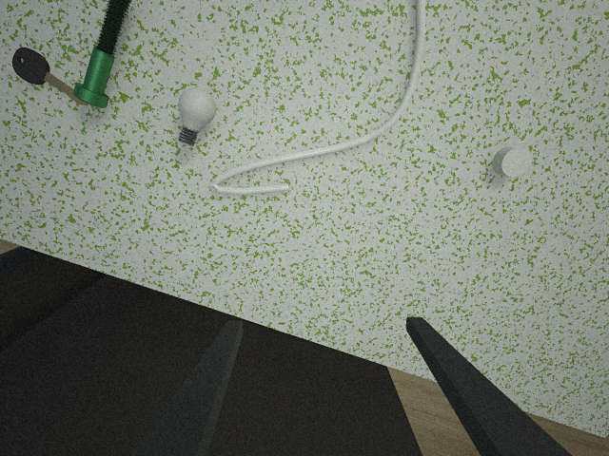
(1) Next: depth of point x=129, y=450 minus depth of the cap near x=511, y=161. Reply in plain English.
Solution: The gap is 172 millimetres.
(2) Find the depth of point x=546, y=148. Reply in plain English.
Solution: 218 millimetres from the camera.
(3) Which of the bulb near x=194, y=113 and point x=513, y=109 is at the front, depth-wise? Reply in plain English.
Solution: The bulb near x=194, y=113.
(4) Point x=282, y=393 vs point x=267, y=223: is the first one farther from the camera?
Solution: Yes
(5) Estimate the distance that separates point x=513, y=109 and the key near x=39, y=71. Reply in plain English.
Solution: approx 338 millimetres
